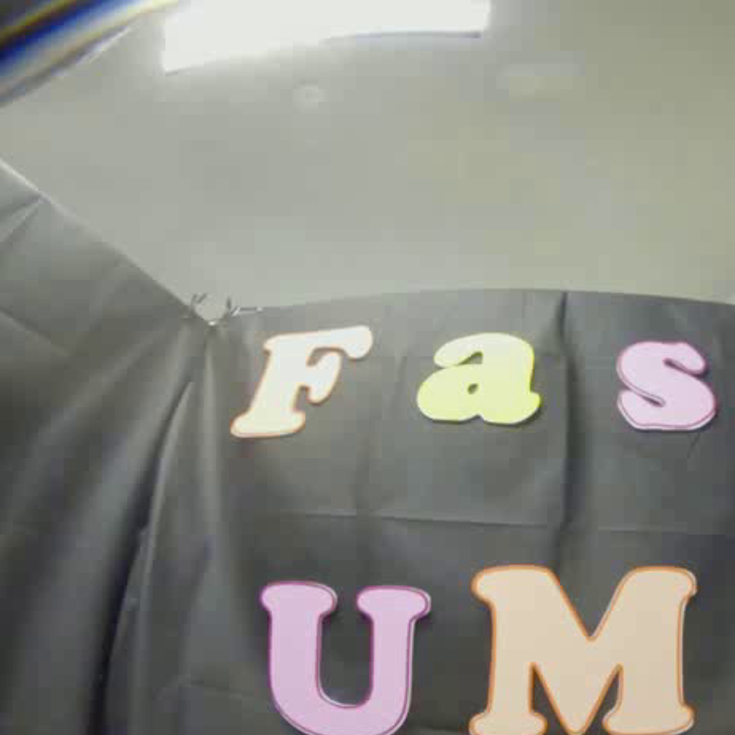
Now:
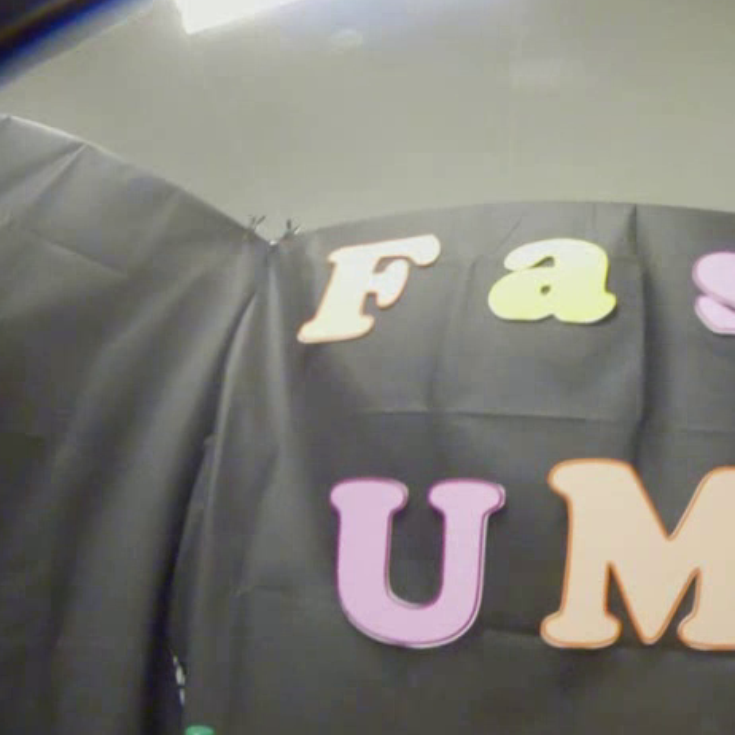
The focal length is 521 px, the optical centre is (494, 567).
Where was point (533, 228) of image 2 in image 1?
[464, 319]
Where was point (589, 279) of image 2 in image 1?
[515, 377]
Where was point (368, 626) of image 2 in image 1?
[301, 723]
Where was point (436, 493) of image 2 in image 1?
[364, 599]
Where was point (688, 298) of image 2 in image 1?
[611, 393]
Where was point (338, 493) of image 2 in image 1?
[269, 595]
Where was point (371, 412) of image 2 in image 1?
[301, 513]
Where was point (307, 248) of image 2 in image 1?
[245, 332]
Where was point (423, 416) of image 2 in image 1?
[352, 519]
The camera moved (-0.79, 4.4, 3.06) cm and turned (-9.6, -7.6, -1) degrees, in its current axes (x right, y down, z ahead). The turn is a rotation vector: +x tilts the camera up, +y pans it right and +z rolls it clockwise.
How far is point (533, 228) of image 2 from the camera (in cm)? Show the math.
Same point in image 1: (464, 319)
Lens distortion: too large to triangulate
Depth by eye ≈ 91.8 cm
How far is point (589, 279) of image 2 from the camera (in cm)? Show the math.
Same point in image 1: (515, 377)
Lens distortion: too large to triangulate
Depth by eye ≈ 86.5 cm
